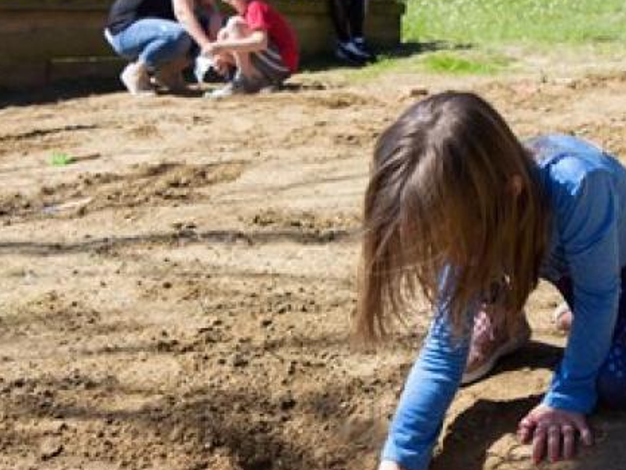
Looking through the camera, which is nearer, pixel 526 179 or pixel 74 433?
pixel 526 179

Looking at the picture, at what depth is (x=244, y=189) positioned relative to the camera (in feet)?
15.1

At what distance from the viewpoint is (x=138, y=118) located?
650cm

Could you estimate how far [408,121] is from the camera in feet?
6.74

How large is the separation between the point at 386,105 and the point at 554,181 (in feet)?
14.1

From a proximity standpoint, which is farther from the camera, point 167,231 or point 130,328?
point 167,231

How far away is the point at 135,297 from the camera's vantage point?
3.37 metres

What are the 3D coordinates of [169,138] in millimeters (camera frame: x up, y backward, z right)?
(492, -5868, -726)

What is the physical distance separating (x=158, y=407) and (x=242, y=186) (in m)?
2.05

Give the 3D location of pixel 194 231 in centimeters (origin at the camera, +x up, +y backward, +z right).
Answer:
(1, -401, -41)

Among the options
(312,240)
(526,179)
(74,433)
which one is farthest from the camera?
(312,240)

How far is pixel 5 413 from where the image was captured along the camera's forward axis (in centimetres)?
263

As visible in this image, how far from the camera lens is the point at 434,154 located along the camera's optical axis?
6.52 ft

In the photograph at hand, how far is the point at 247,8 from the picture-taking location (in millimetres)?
7688

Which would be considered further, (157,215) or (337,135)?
(337,135)

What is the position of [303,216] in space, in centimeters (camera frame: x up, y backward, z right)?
(7, -412, -3)

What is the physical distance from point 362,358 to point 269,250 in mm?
930

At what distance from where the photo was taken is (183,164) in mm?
5095

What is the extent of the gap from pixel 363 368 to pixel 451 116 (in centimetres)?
102

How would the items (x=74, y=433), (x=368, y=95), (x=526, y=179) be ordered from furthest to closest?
(x=368, y=95) > (x=74, y=433) > (x=526, y=179)

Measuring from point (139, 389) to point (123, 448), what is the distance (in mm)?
295

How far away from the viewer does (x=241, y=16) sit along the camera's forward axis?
7.63 metres

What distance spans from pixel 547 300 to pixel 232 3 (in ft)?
16.6
